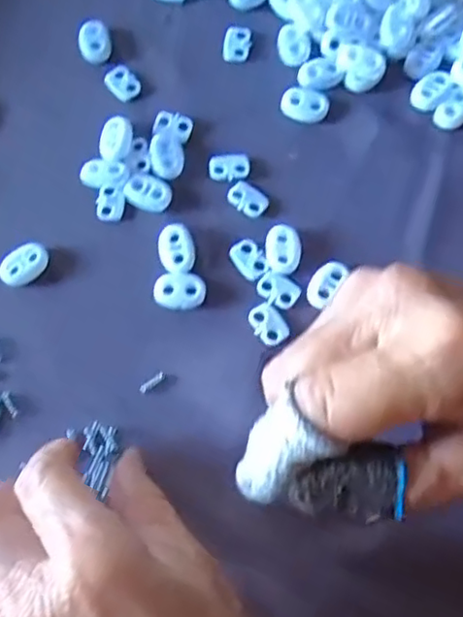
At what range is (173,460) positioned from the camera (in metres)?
0.255

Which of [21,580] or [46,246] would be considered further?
[46,246]

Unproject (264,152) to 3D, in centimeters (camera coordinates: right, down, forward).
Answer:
(1.6, -7.5, 30.1)

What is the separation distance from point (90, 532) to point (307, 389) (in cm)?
7.6

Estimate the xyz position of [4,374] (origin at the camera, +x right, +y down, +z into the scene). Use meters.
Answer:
(-0.099, 0.029, 0.266)

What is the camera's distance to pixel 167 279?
278 millimetres

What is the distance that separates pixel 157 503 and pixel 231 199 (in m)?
0.143

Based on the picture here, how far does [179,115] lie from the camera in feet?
0.989

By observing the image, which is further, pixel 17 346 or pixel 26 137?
pixel 26 137

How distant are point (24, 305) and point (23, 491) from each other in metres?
0.101

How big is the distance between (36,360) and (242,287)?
9.7cm

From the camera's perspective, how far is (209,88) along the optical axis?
30.9 centimetres

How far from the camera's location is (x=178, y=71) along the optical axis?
1.024 ft

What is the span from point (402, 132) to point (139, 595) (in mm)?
238

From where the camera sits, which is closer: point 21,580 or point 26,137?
point 21,580

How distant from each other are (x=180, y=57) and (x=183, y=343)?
0.148 meters

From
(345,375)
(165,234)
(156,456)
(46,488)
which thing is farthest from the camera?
(165,234)

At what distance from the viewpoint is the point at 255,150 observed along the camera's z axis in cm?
30.1

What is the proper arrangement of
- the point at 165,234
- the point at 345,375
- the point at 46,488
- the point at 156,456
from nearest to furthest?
1. the point at 345,375
2. the point at 46,488
3. the point at 156,456
4. the point at 165,234

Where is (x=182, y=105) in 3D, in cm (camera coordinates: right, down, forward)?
(-2.4, -10.0, 30.6)

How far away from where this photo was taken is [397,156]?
302mm

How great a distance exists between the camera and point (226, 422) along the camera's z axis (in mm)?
261

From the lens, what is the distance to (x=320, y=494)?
183 millimetres
